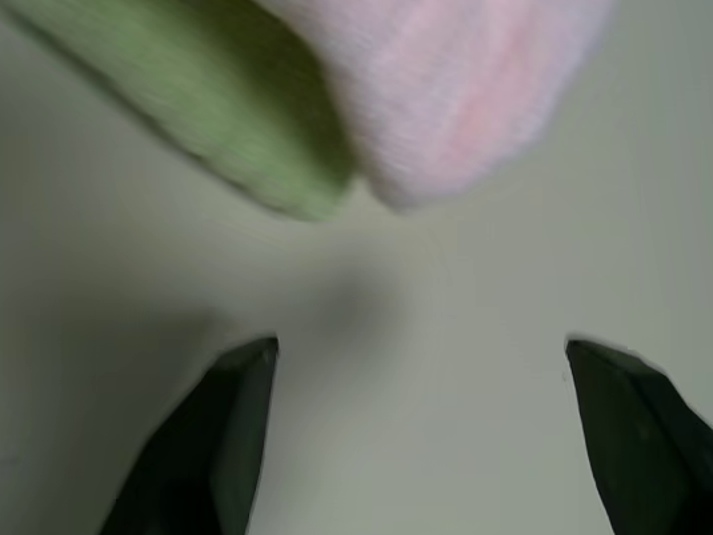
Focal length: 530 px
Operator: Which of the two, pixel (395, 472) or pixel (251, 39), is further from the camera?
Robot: pixel (395, 472)
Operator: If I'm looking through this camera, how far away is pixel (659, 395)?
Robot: 8.8 centimetres
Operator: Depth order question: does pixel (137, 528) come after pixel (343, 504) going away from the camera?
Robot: no
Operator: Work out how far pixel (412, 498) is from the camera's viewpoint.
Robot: 21.2 centimetres
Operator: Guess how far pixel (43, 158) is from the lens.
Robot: 14.3 centimetres
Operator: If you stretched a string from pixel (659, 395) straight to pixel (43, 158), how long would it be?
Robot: 15.5 centimetres
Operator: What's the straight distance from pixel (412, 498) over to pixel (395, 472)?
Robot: 1.5 centimetres
